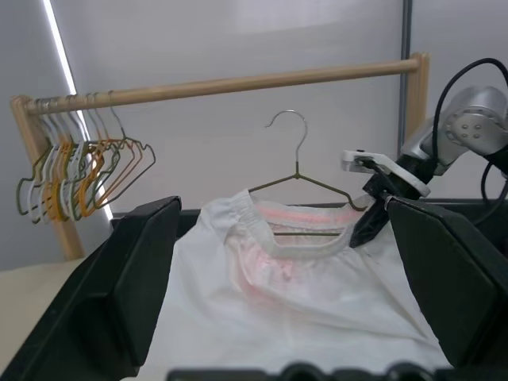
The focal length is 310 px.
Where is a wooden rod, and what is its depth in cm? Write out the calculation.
Position in the image: (327, 75)
Edges: (27, 108), (418, 64)
Span in the image = √((418 - 27)² + (108 - 64)²) = 393 px
Physical span ≈ 74.0 cm
Depth = focal length · physical span / span in the image = 310 · 74.0 / 393 = 58.4 cm
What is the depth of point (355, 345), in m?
0.340
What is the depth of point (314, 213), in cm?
44.6
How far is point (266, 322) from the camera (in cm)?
38.2
